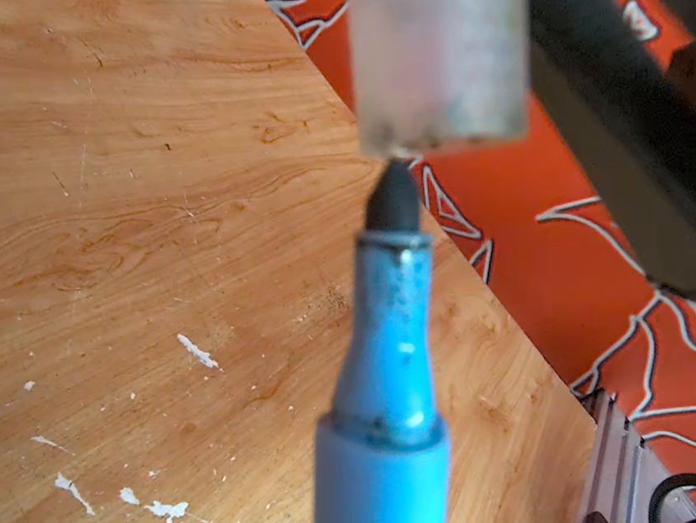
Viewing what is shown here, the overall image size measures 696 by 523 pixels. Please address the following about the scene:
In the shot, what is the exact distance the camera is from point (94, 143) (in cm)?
37.2

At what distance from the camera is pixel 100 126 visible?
0.386m

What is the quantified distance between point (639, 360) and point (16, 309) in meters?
0.640

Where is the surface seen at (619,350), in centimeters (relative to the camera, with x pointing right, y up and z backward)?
(32.9, -10.3, -65.7)

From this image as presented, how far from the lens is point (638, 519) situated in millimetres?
538

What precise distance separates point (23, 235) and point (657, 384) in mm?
660

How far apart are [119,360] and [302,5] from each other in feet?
1.888

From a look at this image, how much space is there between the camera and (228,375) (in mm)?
328

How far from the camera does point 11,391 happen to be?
248mm

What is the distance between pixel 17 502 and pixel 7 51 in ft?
0.904

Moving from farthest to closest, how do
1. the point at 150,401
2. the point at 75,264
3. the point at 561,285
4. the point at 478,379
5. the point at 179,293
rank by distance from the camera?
the point at 561,285
the point at 478,379
the point at 179,293
the point at 75,264
the point at 150,401

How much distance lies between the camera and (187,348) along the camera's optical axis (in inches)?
12.68

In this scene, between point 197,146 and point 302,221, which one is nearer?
point 197,146

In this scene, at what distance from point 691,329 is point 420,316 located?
0.678m

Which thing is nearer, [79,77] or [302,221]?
[79,77]

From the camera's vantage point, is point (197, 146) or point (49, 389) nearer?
point (49, 389)

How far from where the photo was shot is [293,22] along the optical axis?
75.6 centimetres

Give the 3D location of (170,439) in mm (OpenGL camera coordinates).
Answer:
(-92, -87, -280)

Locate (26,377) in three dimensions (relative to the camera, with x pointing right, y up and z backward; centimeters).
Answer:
(-15.0, -5.1, -25.6)

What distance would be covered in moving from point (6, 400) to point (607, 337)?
2.052 ft

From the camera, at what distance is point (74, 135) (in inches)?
14.35

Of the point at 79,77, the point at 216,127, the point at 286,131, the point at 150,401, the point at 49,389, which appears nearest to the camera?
the point at 49,389

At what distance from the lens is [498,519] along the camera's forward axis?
15.93 inches
